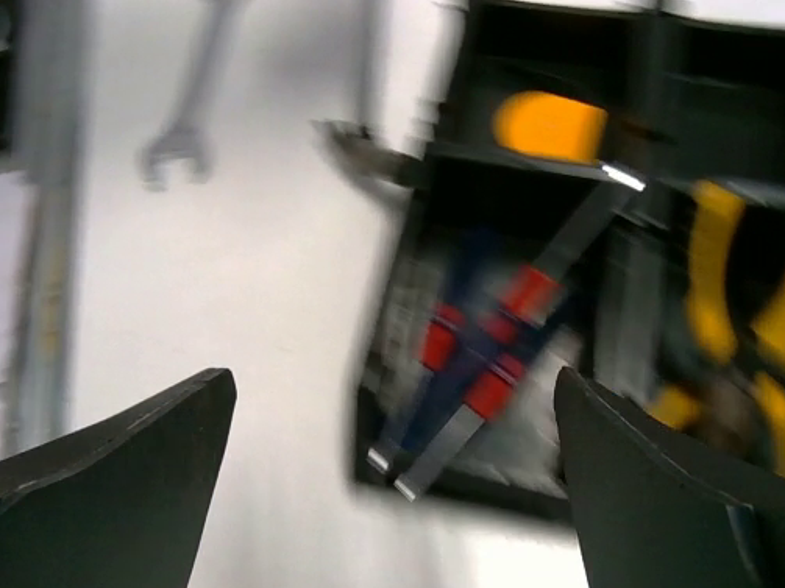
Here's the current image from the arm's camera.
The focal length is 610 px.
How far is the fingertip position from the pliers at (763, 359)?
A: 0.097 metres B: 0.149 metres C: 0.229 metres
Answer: C
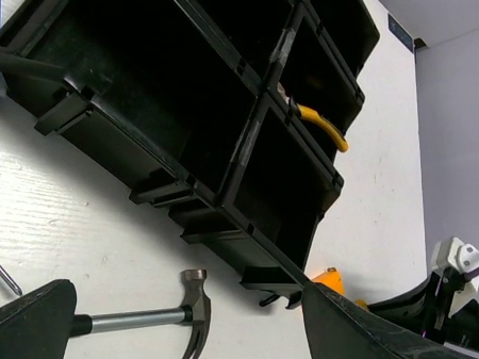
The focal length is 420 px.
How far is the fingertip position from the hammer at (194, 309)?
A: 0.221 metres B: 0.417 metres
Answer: A
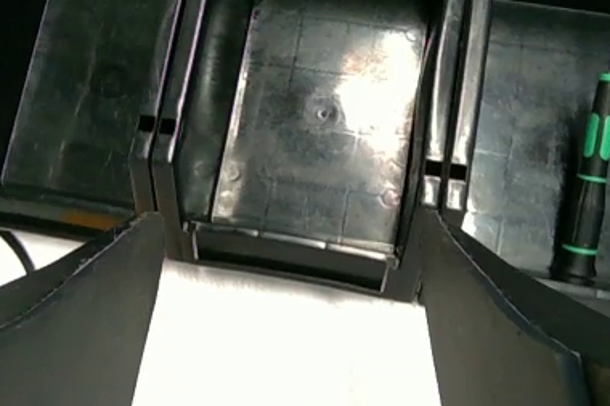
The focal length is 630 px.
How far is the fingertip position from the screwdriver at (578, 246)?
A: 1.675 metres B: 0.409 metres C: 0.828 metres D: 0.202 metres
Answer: D
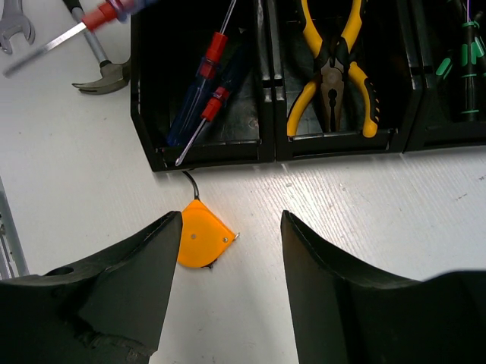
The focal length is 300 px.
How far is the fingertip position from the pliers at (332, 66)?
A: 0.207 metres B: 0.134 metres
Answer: A
